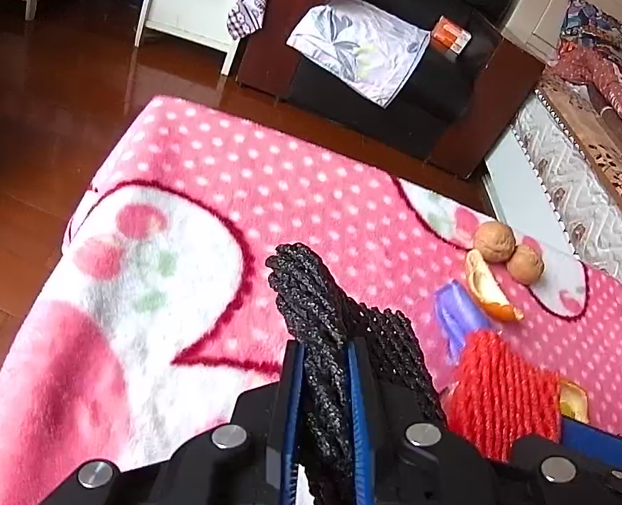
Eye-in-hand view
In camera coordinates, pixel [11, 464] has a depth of 13.1 cm.
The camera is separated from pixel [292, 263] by 15.1 cm.
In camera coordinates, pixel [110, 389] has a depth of 17.7 cm.
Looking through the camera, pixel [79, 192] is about 86.6 cm away.
